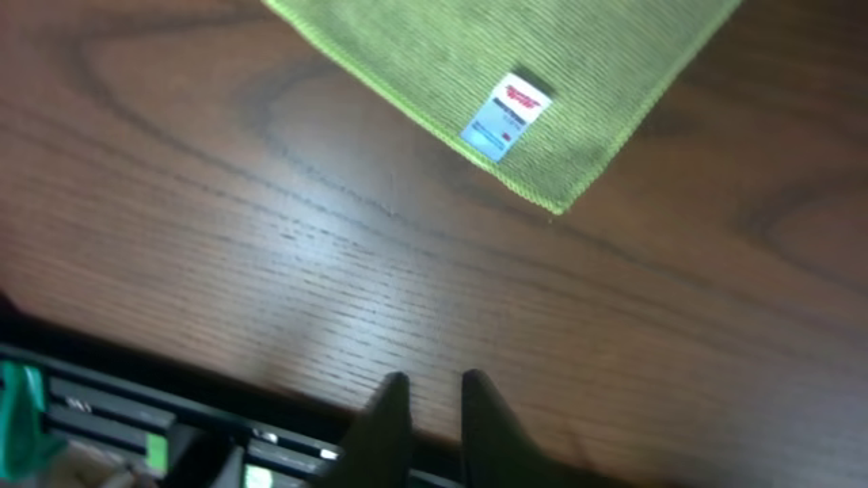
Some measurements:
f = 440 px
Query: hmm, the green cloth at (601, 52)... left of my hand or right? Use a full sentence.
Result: To bring the tool in line with the green cloth at (601, 52), nudge it right.
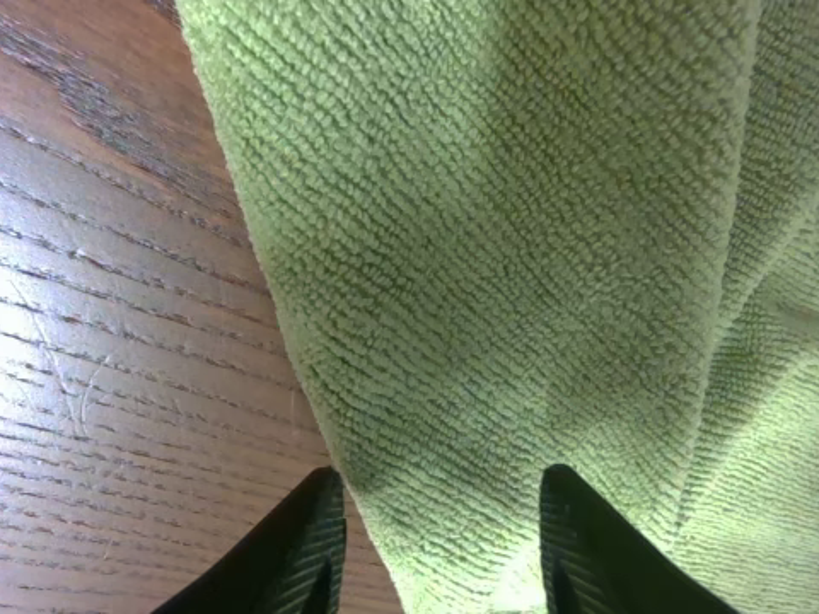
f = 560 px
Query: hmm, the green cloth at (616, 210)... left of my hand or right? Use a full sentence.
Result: To bring the tool in line with the green cloth at (616, 210), nudge it right.
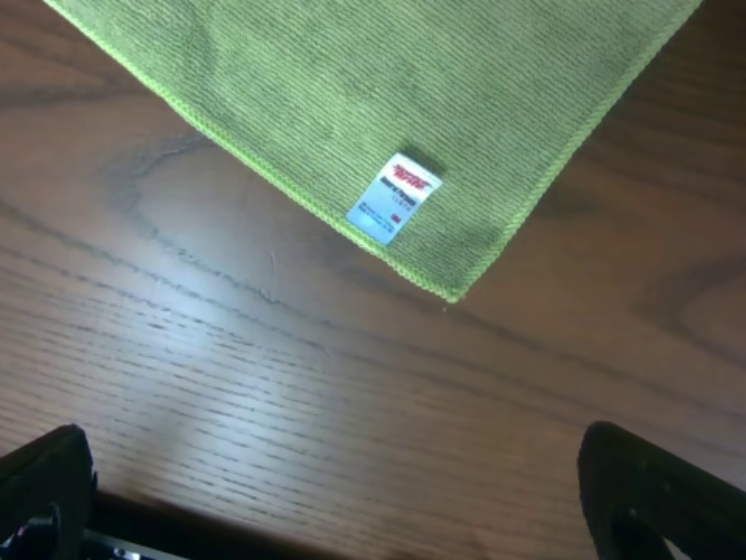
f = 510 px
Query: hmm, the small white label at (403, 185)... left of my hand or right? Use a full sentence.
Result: To bring the tool in line with the small white label at (403, 185), nudge it right.
